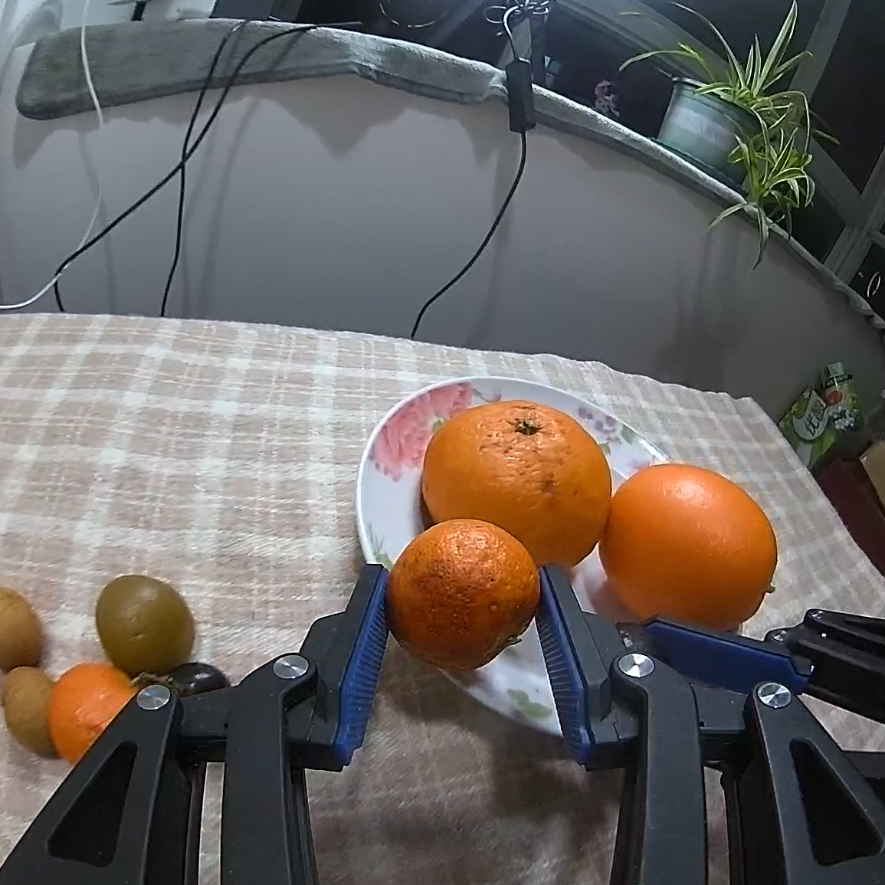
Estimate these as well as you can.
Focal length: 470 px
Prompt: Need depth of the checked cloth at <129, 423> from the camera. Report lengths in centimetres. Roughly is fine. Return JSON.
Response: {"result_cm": 18}

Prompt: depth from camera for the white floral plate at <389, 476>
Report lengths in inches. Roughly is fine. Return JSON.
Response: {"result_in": 7}

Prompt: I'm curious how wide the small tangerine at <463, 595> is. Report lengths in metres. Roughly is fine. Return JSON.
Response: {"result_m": 0.04}

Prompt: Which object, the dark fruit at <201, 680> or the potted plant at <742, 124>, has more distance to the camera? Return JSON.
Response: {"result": "potted plant"}

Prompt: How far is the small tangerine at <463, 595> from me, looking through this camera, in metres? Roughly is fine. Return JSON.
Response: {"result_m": 0.10}

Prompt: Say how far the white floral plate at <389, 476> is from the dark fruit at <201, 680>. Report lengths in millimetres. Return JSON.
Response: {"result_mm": 99}

